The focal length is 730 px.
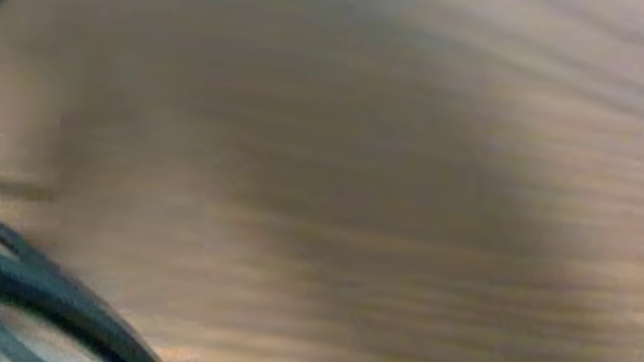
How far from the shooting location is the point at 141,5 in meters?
0.22

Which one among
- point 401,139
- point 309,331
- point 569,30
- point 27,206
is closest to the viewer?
point 27,206

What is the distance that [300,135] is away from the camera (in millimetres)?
237

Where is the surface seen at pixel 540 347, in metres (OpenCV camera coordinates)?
(0.076, 0.060, 0.269)

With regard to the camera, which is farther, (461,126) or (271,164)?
(461,126)

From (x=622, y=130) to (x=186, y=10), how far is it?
0.17 meters

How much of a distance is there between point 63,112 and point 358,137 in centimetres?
9.6

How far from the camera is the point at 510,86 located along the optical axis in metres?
0.28

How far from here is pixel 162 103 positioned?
0.713 ft

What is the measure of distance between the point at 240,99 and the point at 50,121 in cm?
5.9

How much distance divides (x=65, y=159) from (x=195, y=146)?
40 mm

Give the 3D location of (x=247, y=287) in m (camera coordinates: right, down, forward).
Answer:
(-0.023, 0.033, 0.221)

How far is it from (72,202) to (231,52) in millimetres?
69

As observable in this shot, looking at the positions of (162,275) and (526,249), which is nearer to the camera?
(162,275)

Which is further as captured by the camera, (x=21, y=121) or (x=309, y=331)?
(x=309, y=331)

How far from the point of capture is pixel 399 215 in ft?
0.82

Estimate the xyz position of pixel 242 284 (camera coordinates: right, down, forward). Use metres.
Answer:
(-0.025, 0.032, 0.221)

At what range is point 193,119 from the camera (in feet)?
0.72

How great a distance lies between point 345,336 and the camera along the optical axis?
9.22 inches

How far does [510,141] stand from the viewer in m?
0.28

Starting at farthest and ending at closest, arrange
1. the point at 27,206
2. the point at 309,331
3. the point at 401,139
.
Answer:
the point at 401,139 > the point at 309,331 > the point at 27,206

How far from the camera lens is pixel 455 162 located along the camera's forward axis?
26.3 cm

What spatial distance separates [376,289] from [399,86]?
0.228 ft
